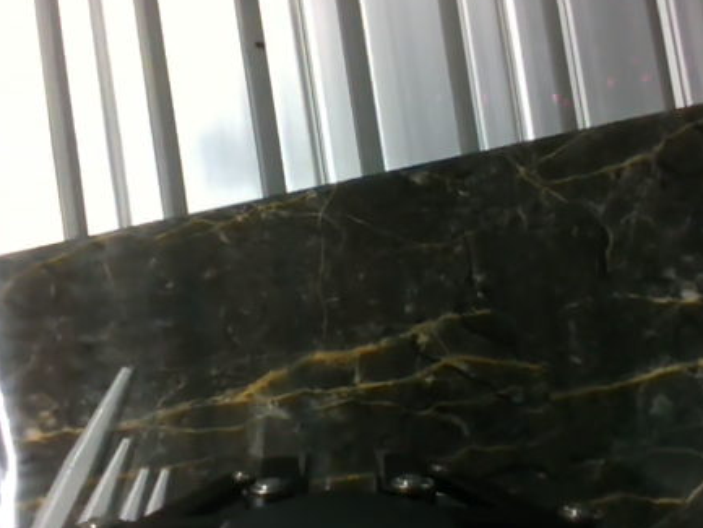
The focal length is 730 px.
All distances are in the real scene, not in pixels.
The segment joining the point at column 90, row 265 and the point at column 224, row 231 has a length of 5 cm.
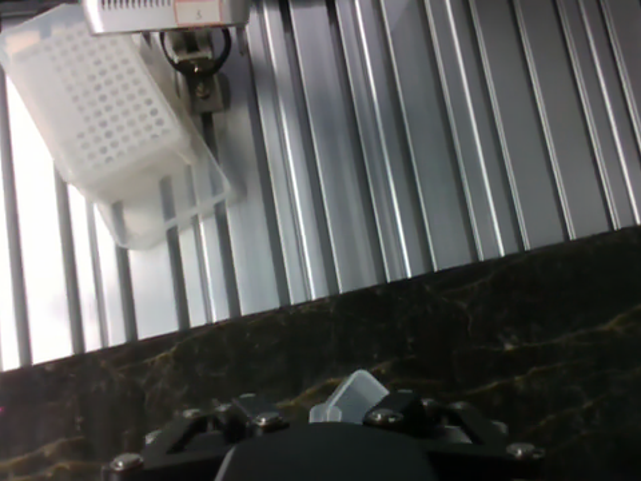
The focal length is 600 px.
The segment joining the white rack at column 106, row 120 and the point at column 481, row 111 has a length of 30 cm.
